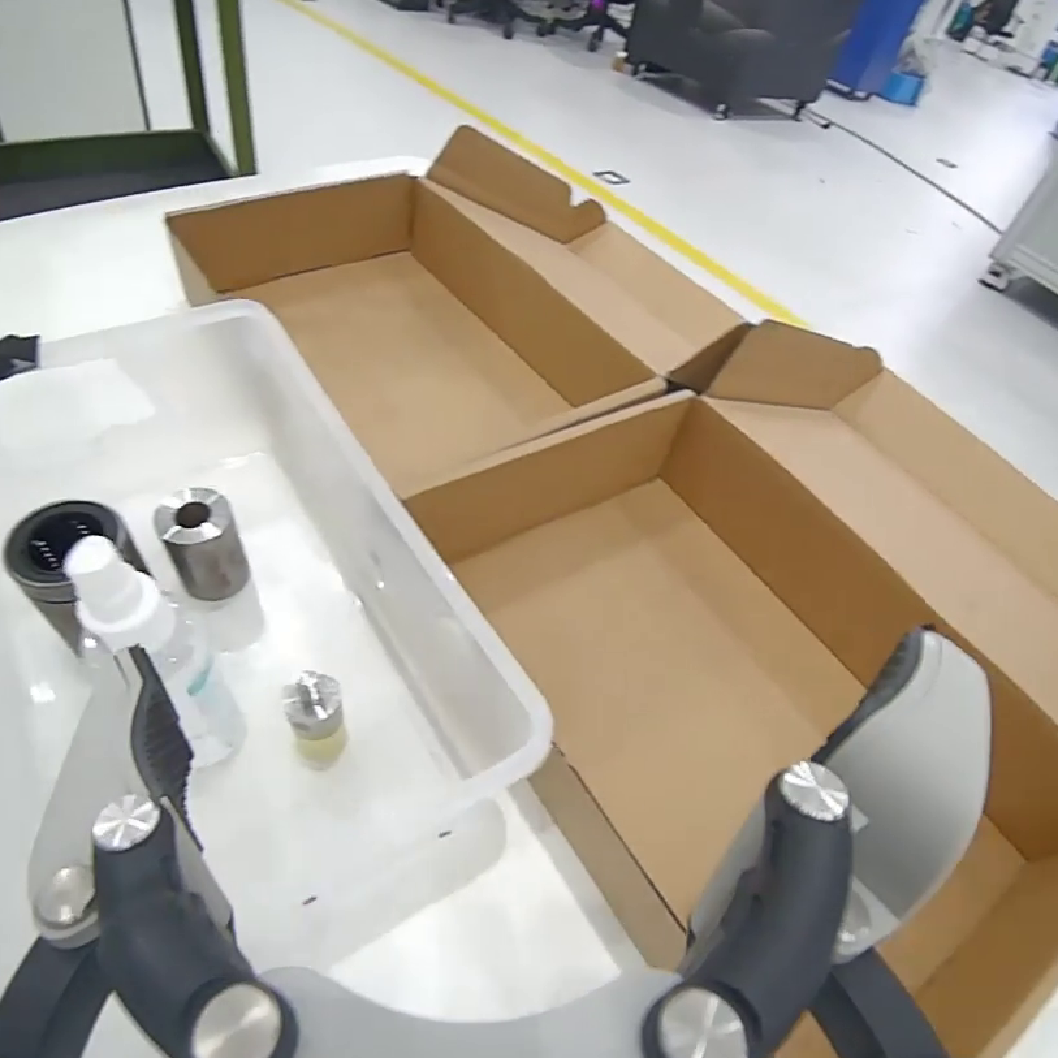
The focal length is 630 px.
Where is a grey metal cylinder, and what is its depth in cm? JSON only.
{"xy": [203, 545], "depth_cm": 30.9}
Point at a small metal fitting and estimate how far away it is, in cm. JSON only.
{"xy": [314, 713], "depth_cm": 26.9}
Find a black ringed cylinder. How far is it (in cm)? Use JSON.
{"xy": [51, 556], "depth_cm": 29.0}
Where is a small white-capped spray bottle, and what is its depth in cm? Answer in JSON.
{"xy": [135, 623], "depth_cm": 20.5}
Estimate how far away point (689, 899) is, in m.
0.28
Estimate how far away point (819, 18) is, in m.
2.68
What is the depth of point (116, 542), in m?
0.28
